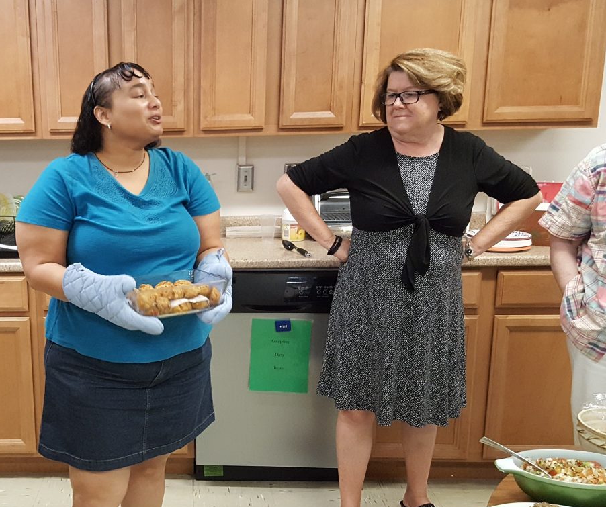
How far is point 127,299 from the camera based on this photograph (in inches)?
59.8

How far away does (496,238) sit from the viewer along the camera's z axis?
226 centimetres

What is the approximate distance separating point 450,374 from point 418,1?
1.33 m

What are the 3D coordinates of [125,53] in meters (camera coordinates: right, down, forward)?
(-0.64, -0.72, 2.57)

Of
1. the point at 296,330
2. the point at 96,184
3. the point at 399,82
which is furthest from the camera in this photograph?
the point at 296,330

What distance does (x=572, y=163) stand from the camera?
3.03 metres

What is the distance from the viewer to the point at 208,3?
254 cm

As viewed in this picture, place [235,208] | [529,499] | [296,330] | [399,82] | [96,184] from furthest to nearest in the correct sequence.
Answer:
[235,208] > [296,330] > [399,82] > [96,184] > [529,499]

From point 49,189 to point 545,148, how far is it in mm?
2170

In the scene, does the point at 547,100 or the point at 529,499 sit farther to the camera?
the point at 547,100

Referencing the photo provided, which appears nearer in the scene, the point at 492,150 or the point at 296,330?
the point at 492,150

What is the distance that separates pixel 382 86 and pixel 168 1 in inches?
37.1

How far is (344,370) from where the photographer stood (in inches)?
85.7

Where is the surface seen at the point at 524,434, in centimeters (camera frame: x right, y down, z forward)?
(83, 68, 267)

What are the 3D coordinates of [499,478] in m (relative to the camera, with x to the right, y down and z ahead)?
(0.76, 0.87, 2.75)

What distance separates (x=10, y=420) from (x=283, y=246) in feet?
3.87

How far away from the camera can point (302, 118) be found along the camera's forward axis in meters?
2.65

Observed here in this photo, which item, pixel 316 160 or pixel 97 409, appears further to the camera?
pixel 316 160

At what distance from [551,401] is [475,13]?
1443 mm

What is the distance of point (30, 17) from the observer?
8.36ft

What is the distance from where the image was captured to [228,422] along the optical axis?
2585 mm

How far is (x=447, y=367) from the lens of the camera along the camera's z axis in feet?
7.06

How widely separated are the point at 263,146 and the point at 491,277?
42.8 inches
